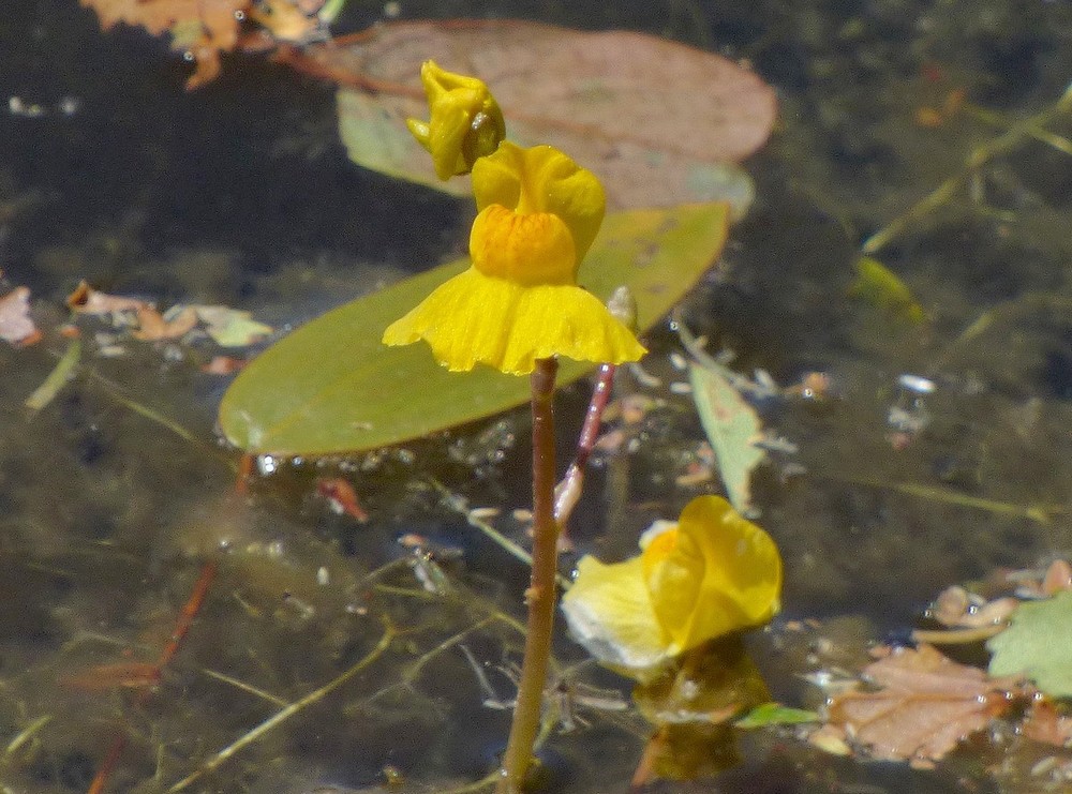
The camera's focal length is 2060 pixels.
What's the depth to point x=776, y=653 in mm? Approximately 173 mm.
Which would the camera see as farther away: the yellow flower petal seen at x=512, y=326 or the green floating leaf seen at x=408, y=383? The more distant is the green floating leaf.
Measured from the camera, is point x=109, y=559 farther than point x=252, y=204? No.
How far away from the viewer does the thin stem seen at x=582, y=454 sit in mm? Close to 155 mm.
